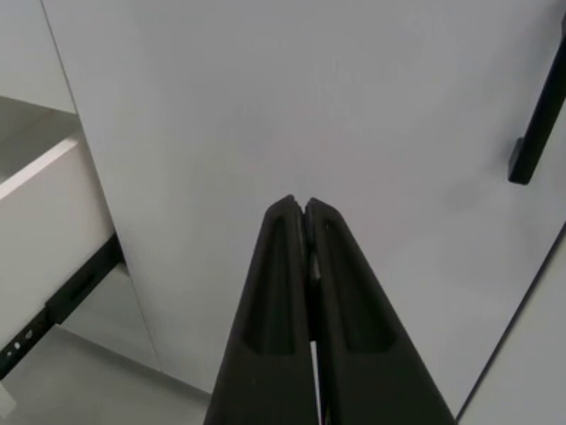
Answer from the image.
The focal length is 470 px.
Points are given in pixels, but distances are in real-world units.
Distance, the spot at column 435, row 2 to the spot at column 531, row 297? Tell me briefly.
They're about 21.6 centimeters apart.
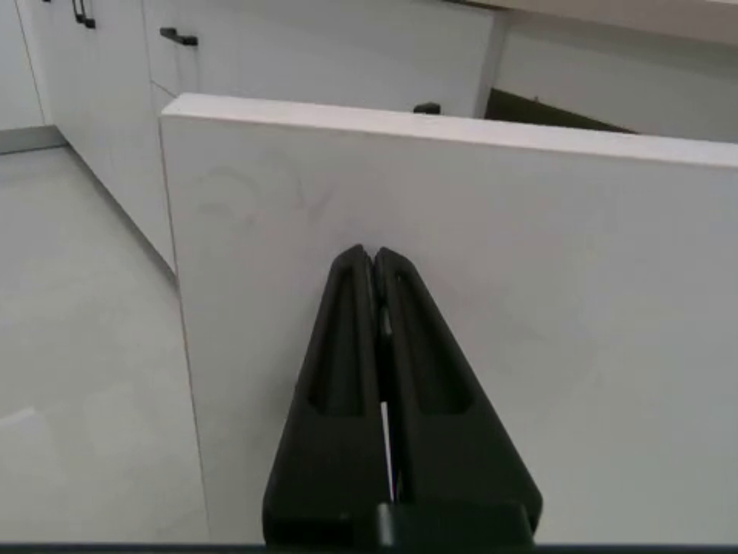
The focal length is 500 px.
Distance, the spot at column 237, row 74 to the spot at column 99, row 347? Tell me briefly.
They're about 71.9 centimeters apart.
